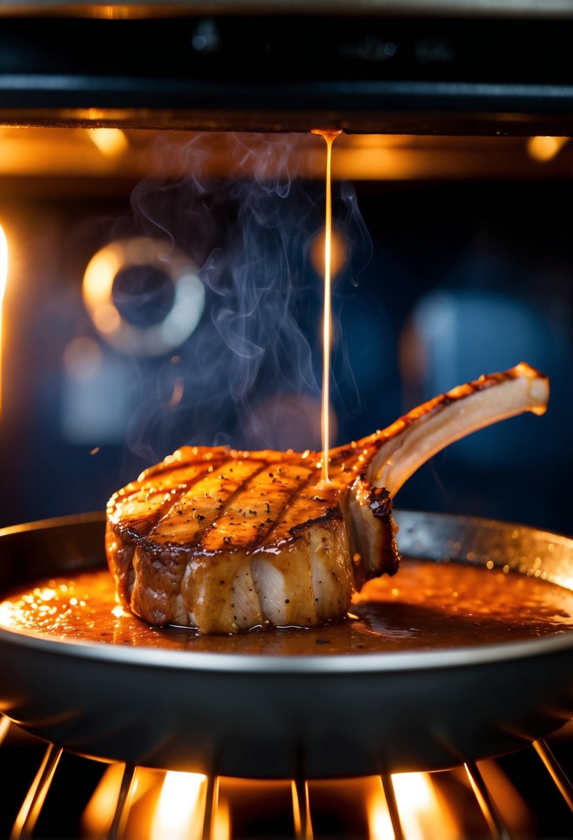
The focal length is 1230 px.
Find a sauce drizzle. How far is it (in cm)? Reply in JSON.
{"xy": [327, 305], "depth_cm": 52.7}
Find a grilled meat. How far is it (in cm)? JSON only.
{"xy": [284, 518], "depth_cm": 53.1}
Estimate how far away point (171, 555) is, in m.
0.51
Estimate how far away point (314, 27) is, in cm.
43.9
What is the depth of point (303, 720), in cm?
42.6
